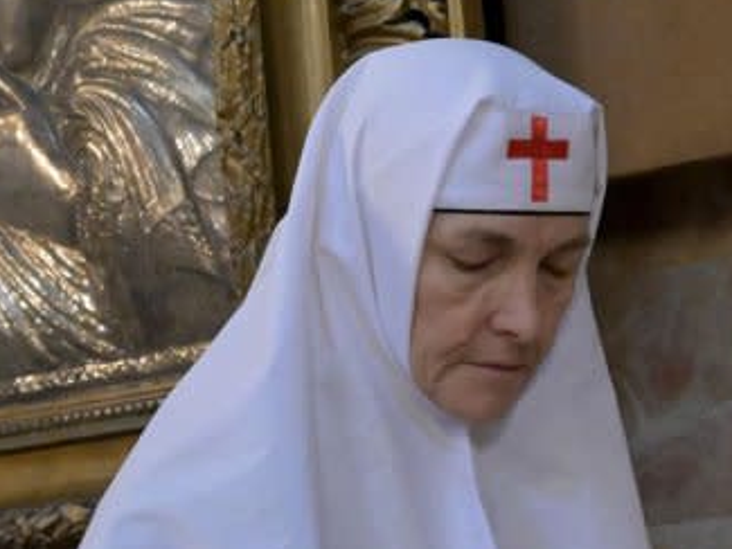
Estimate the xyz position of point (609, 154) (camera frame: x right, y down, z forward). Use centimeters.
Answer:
(28, -14, 391)

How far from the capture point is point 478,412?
10.8ft

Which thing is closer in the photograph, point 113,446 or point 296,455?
point 296,455

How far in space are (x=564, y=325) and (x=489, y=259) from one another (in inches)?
7.2

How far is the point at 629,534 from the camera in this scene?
3.45 metres

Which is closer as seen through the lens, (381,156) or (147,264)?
(381,156)

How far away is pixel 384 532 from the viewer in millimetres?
3249

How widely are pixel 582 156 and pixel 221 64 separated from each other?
86 centimetres

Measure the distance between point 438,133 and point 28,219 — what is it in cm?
124

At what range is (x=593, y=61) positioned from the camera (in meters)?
3.97

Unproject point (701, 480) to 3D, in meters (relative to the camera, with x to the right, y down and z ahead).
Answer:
(0.39, 0.24, 3.94)

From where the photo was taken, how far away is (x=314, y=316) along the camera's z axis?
10.7 ft

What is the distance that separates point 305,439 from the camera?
3.21 m

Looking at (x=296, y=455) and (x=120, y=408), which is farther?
(x=120, y=408)

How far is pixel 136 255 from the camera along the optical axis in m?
4.25

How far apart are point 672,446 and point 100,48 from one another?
0.93 m

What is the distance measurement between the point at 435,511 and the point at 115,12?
3.92 feet

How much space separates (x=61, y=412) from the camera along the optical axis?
4254 millimetres

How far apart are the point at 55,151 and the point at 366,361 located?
3.84 feet

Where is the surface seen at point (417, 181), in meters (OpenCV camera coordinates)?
(0.05, -0.09, 3.26)

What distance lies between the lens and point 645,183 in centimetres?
401
